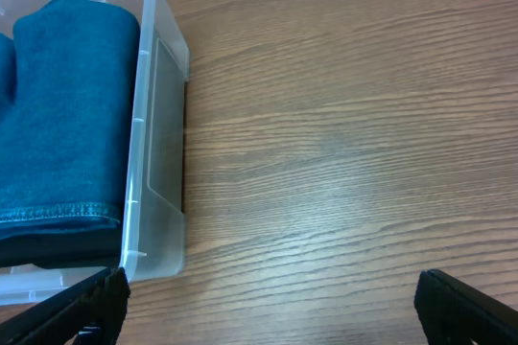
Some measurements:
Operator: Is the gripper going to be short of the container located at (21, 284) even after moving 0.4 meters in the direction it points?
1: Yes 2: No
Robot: 2
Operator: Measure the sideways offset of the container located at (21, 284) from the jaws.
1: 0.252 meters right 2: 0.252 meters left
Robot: 2
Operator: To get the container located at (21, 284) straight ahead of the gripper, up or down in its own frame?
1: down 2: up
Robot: 1
